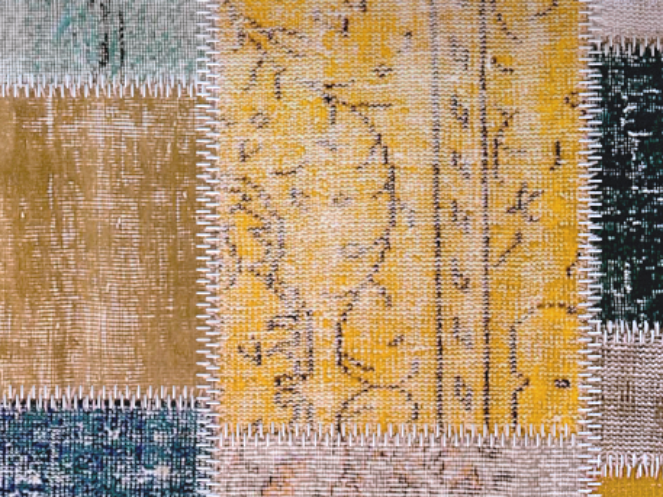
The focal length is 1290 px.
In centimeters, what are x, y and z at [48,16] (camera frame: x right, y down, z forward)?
(-22, -18, 100)

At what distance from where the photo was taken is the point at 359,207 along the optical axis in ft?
3.37

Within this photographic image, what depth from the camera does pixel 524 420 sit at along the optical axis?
104 cm

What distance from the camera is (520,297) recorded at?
1041mm

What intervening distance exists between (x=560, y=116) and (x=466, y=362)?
0.69ft

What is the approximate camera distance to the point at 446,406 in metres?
1.04

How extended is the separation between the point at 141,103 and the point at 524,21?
310 millimetres

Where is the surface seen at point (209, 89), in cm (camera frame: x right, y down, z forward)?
(-10, -13, 101)

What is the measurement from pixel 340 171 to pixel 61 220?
0.74 ft

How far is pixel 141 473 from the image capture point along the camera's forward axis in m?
1.01

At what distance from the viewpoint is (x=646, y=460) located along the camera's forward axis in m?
1.05

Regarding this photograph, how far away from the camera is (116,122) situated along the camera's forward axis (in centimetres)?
101

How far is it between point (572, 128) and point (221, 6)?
29 cm

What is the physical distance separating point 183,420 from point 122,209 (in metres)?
0.17

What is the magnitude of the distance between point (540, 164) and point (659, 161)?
0.31 feet

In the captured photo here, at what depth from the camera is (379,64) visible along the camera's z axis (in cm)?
102

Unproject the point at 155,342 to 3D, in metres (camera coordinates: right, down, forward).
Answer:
(-0.14, 0.07, 1.01)

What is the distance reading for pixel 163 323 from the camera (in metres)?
1.01
